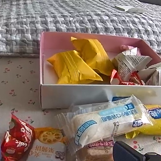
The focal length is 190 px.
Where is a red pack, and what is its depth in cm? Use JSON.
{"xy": [16, 140], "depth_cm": 21.6}
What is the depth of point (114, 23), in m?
0.466
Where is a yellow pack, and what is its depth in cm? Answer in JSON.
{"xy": [158, 124], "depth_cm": 24.1}
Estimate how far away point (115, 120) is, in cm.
21.8
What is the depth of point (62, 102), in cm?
28.6
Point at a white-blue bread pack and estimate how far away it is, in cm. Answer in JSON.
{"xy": [108, 125], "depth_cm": 21.3}
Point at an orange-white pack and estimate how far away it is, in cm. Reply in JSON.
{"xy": [48, 154], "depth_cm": 22.2}
